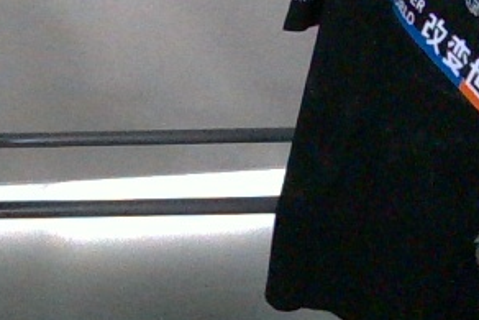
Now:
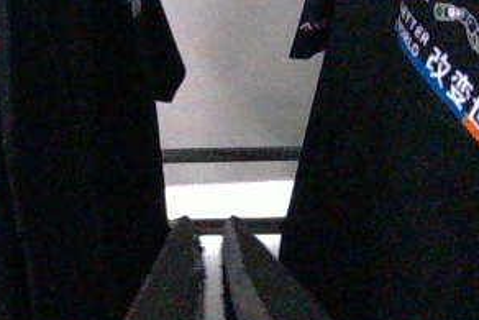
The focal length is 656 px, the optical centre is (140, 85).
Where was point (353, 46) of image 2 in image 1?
[348, 19]
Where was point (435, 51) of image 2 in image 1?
[431, 18]
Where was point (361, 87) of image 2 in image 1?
[356, 59]
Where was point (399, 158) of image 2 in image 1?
[394, 130]
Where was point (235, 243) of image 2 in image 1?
on the gripper
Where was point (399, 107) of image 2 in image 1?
[394, 78]
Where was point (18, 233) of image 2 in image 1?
moved
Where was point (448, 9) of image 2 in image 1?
out of view
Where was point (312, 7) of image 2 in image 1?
out of view
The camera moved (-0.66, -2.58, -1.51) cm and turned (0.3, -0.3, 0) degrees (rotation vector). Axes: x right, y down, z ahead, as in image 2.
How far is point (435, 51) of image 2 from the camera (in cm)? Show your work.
In image 1: (431, 18)
Lens distortion: small
Corrected for the turn = (431, 18) rotated by (-0.3, 0.3, 0) degrees = (435, 21)
Parallax in y = 21 - 51 = -30 px
Pixels from centre = 21 - 85 = -64 px
Depth = (focal length · move down - pixels from centre · move ahead) / parallax = (656 · (-2.58) - (-64) · (-1.51)) / (-30) = (-1692.48 - 96.64) / (-30) = -1789.12 / (-30) = 59.6 cm
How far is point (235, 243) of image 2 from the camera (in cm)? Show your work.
In image 1: it moves with the camera, so can't triangulate
Depth by eye ≈ 9.2 cm
